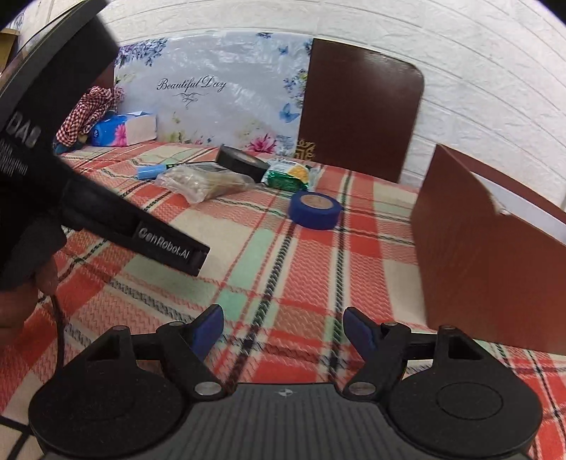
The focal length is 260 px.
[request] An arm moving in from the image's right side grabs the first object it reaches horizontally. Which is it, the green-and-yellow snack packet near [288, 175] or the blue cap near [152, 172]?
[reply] the green-and-yellow snack packet
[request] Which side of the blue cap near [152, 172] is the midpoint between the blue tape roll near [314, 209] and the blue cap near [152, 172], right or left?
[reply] right
